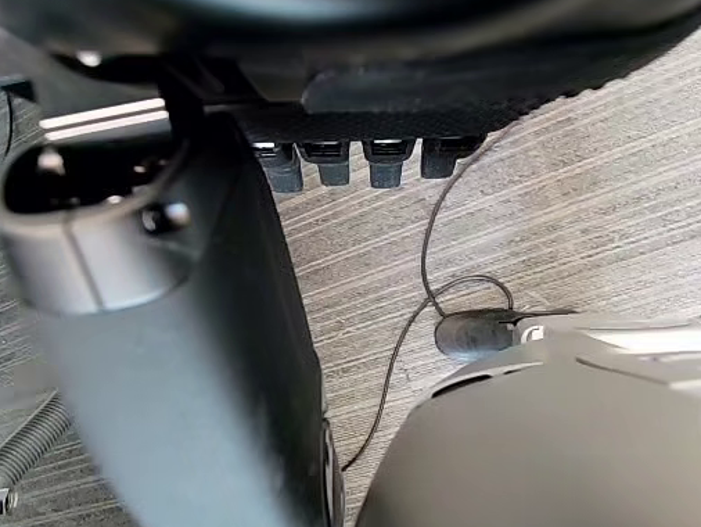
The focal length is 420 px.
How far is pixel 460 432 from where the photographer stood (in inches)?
4.33

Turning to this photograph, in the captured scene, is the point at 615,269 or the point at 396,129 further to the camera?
the point at 615,269

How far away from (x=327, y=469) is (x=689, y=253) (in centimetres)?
62.4

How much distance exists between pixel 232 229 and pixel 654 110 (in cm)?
67.0

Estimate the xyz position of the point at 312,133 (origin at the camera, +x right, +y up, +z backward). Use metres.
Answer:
(-0.009, 0.030, -0.095)

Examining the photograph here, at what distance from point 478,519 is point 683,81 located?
2.201 ft

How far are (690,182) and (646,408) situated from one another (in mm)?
574

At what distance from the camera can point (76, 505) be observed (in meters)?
0.784

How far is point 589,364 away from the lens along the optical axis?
0.217 m

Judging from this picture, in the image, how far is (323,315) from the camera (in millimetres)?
663

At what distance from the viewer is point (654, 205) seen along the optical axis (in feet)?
1.754

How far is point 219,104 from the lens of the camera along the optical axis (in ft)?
0.204

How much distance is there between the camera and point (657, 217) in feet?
1.749

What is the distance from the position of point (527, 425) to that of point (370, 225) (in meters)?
0.549

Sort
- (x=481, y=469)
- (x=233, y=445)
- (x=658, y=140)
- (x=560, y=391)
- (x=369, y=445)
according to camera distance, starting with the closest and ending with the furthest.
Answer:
(x=233, y=445) < (x=481, y=469) < (x=560, y=391) < (x=658, y=140) < (x=369, y=445)

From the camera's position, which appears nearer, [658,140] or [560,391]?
[560,391]

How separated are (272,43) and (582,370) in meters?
0.132

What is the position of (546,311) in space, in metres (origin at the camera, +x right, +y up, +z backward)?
(0.267, -0.064, -0.567)

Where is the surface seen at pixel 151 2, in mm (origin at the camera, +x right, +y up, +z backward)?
(-19, 25, -39)

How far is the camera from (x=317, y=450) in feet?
0.227

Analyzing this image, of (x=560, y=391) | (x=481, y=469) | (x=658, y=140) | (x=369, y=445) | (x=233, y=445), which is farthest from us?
(x=369, y=445)

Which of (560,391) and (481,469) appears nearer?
(481,469)

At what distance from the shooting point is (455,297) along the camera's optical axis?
60.4 cm
